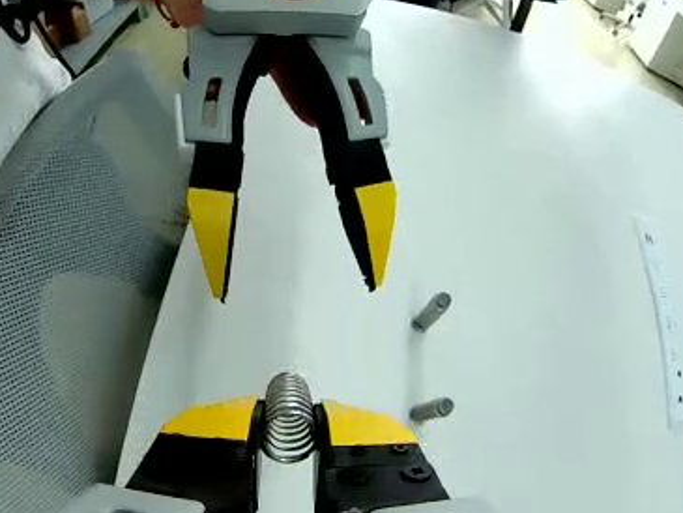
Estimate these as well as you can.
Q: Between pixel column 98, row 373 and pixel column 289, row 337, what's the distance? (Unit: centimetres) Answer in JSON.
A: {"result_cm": 16.6}
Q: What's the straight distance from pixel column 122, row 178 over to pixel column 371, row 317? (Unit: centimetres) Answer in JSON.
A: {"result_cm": 25.5}
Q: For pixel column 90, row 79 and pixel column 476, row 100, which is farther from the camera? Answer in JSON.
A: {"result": "pixel column 476, row 100"}
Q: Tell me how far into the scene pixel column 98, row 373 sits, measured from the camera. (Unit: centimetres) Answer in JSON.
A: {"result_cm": 27.7}
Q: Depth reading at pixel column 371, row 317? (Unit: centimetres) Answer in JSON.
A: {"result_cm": 34.4}
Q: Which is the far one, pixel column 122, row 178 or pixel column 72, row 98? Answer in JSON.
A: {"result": "pixel column 122, row 178"}
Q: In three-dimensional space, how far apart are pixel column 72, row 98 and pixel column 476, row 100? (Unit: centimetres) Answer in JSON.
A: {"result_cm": 50.7}
